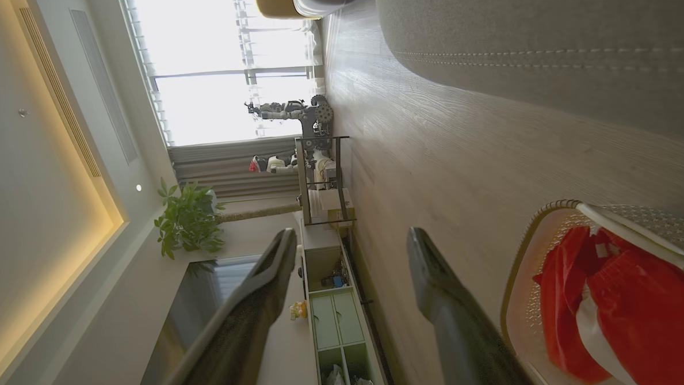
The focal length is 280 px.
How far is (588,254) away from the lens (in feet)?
1.214

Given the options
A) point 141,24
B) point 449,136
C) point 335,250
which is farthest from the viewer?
point 141,24

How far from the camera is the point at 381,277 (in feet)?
6.510

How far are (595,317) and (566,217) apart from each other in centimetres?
13.0

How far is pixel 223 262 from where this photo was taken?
3.236 m

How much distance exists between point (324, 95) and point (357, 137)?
183.7cm

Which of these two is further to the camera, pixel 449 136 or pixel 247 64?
pixel 247 64

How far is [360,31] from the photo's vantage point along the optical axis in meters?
1.755

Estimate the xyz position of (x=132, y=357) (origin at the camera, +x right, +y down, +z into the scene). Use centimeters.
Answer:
(-173.2, 136.4, 235.6)

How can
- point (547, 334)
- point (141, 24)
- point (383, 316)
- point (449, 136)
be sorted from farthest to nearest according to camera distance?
1. point (141, 24)
2. point (383, 316)
3. point (449, 136)
4. point (547, 334)

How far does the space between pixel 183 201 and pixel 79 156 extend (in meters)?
1.097

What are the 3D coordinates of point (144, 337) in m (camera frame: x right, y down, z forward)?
(-1.732, 1.274, 2.518)

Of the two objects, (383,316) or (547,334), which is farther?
(383,316)

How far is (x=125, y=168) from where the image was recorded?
3618mm

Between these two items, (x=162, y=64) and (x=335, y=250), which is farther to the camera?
(x=162, y=64)

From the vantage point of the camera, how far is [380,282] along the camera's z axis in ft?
6.698

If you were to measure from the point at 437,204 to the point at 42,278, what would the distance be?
330.9 centimetres

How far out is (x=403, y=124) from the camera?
126.4 centimetres

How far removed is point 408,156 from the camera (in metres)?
1.253

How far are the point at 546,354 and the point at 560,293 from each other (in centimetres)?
13.1

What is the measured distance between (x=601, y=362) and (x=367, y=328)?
1634mm

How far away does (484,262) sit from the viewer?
79.3cm

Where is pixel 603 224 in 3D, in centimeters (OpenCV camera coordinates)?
(30.6, 3.7, 32.3)
